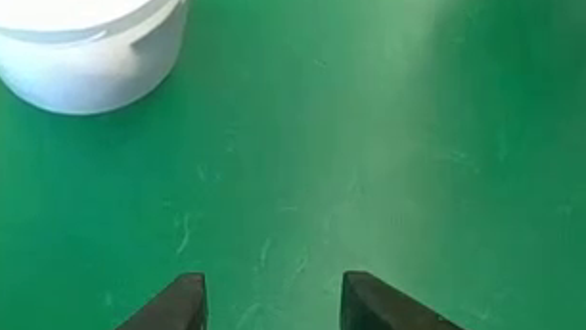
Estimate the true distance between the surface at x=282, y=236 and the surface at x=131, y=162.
The estimated distance from the surface at x=131, y=162 to the surface at x=282, y=236 is 8.9 cm.
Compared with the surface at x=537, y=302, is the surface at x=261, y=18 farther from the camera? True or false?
True.
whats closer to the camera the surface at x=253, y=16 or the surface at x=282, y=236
Checking the surface at x=253, y=16 against the surface at x=282, y=236, the one with less depth is the surface at x=282, y=236.
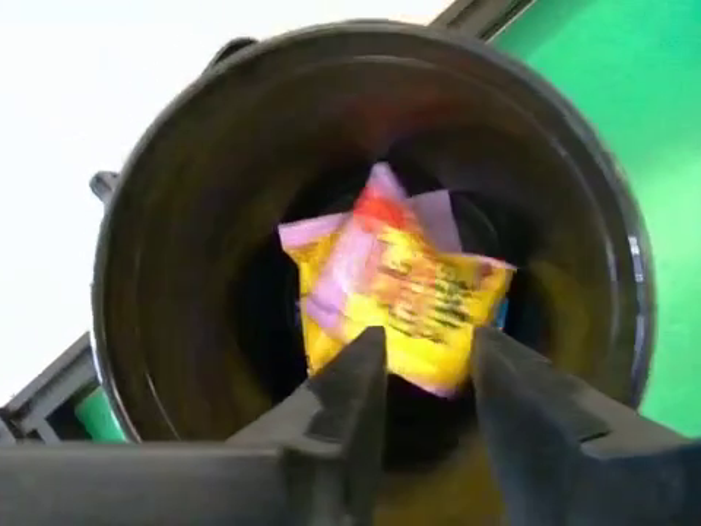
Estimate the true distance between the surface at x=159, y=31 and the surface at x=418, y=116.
The estimated distance from the surface at x=418, y=116 to the surface at x=159, y=31 is 18.9 cm.
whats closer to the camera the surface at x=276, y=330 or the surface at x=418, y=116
Checking the surface at x=276, y=330 against the surface at x=418, y=116, the one with less depth is the surface at x=418, y=116.
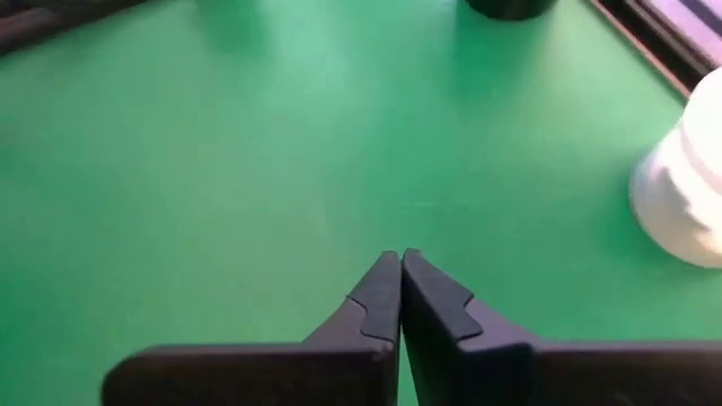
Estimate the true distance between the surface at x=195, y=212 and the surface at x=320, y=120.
The estimated distance from the surface at x=320, y=120 to the surface at x=195, y=212 is 14.2 cm.
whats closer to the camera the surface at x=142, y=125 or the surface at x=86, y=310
Checking the surface at x=142, y=125 against the surface at x=86, y=310, the one with less depth is the surface at x=86, y=310.
